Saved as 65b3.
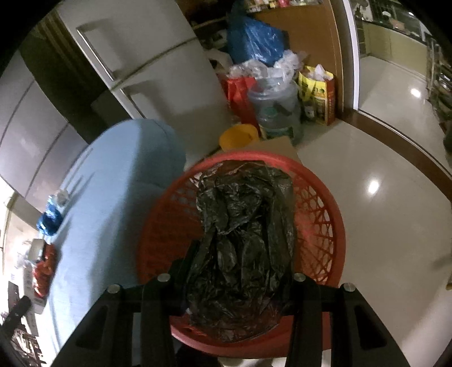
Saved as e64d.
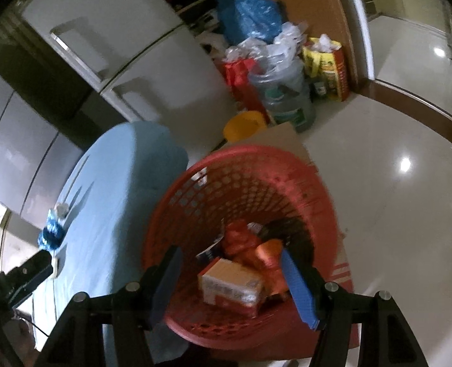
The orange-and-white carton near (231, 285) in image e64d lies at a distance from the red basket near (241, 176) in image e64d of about 0.153m.
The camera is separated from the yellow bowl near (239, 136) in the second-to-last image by 0.856m.
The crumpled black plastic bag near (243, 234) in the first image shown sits 0.087m from the camera.
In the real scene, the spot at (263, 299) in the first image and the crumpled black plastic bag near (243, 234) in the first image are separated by 0.035m, point to point.
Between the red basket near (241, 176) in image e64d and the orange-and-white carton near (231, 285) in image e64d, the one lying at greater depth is the red basket.
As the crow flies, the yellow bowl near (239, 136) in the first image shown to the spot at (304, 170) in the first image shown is 0.729m.
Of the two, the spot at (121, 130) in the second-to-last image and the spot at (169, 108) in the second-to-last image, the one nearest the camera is the spot at (121, 130) in the second-to-last image.
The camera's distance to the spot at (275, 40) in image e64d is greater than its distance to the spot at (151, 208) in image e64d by 0.590m.
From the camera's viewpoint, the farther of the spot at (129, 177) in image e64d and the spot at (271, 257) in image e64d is the spot at (129, 177) in image e64d.
